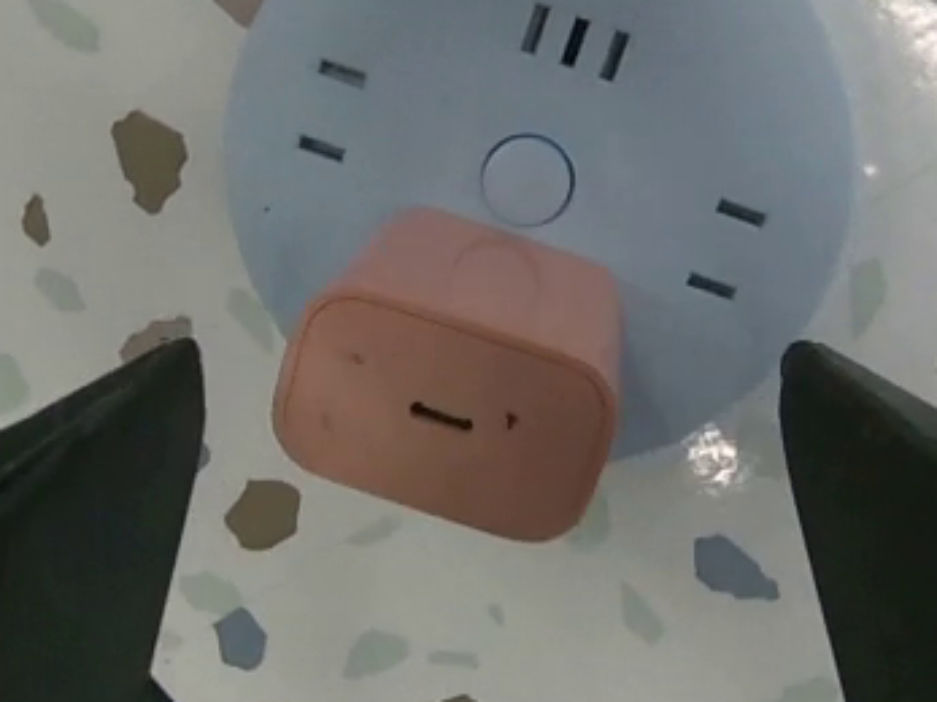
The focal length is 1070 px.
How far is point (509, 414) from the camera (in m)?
0.133
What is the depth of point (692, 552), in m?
0.212
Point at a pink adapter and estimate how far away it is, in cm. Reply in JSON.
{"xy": [452, 379], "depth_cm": 13.2}
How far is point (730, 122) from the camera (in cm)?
16.1
